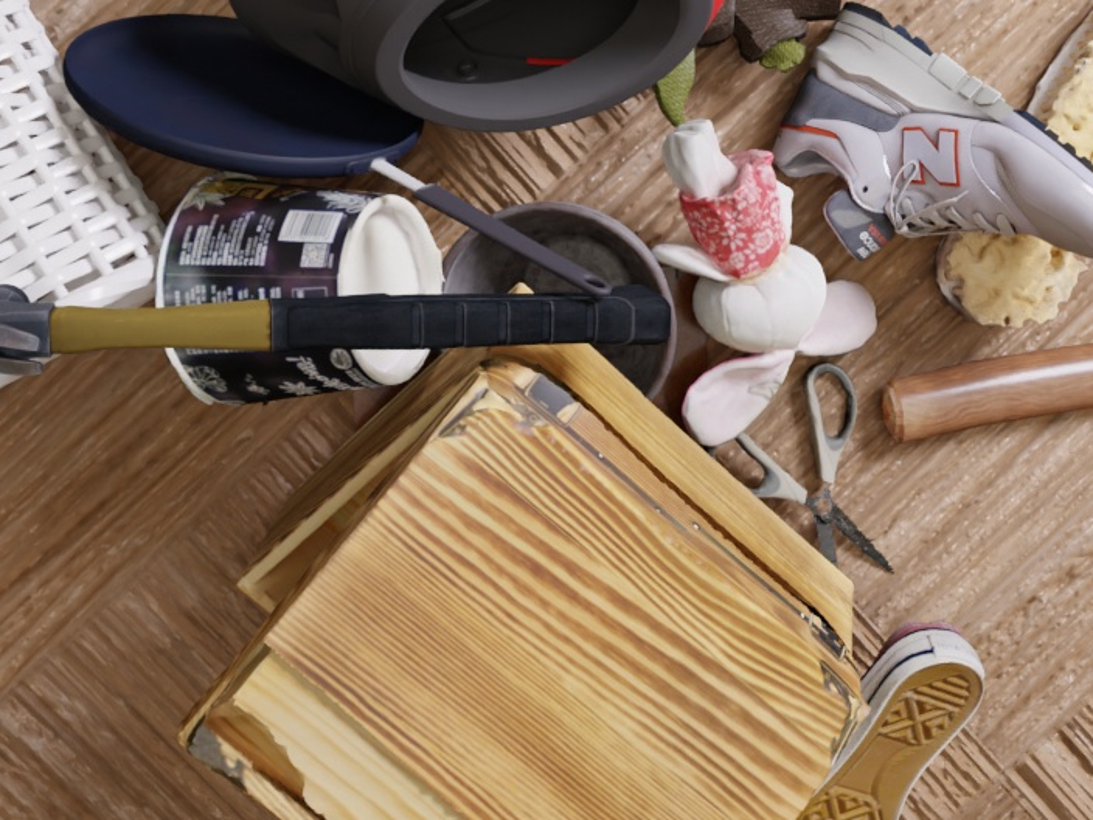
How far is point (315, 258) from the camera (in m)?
0.736
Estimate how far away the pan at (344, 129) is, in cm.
76.9
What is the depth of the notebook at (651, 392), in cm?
91.0
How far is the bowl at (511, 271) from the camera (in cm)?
84.8
